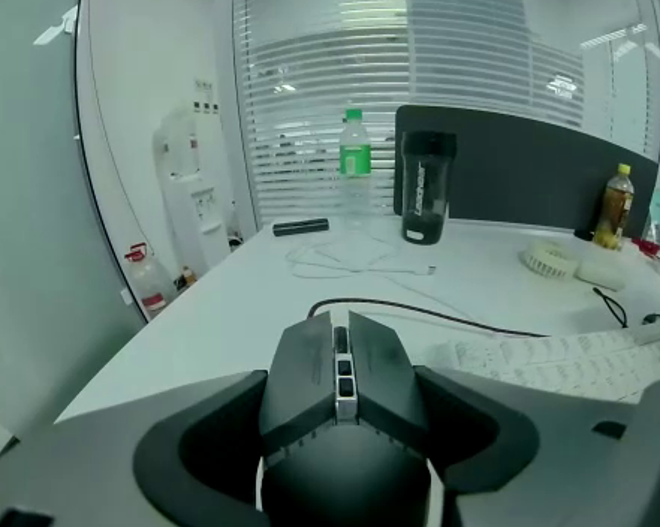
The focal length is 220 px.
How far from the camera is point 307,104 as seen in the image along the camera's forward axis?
18.45 inches

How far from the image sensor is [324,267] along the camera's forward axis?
1.106 ft

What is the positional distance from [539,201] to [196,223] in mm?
1827

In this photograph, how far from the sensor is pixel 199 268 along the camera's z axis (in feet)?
5.451

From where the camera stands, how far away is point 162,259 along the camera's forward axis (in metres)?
1.461

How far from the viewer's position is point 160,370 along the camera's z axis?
7.05 inches

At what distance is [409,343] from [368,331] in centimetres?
11.5

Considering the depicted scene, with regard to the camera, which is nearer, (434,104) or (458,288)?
(458,288)

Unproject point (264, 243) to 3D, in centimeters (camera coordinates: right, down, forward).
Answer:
(-13.0, -4.0, 43.6)

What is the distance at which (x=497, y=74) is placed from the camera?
1.139 ft

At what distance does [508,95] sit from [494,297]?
0.496m

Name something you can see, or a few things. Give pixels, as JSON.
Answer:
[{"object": "black wired computer mouse", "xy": [344, 484]}]

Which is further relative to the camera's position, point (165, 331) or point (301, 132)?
point (301, 132)

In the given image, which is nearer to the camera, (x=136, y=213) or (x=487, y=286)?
(x=487, y=286)

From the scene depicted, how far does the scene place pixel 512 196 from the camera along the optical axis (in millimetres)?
407

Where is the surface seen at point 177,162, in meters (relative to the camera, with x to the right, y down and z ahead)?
(-1.108, -0.726, 1.385)

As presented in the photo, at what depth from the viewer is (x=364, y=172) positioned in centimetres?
40.8

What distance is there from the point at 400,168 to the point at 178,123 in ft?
5.647
